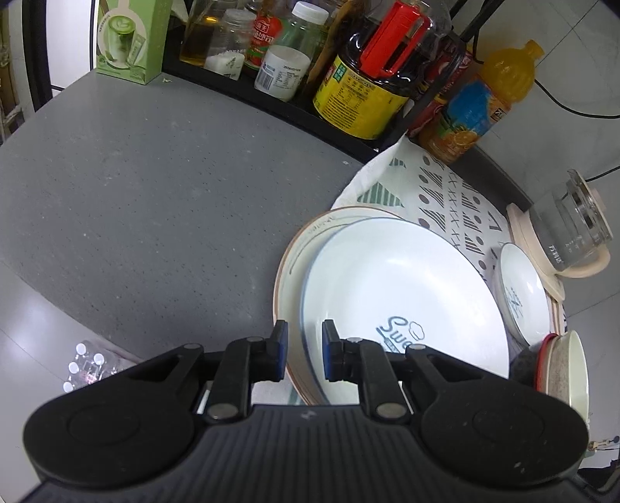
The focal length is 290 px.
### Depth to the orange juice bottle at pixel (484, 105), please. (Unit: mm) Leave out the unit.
313

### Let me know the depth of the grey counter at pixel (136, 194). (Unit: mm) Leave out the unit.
205

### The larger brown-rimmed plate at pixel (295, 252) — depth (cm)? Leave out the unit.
19.1

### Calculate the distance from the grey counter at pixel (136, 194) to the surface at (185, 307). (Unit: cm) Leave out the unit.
10.6

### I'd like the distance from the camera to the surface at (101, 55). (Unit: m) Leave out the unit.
0.215

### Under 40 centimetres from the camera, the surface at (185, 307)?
yes

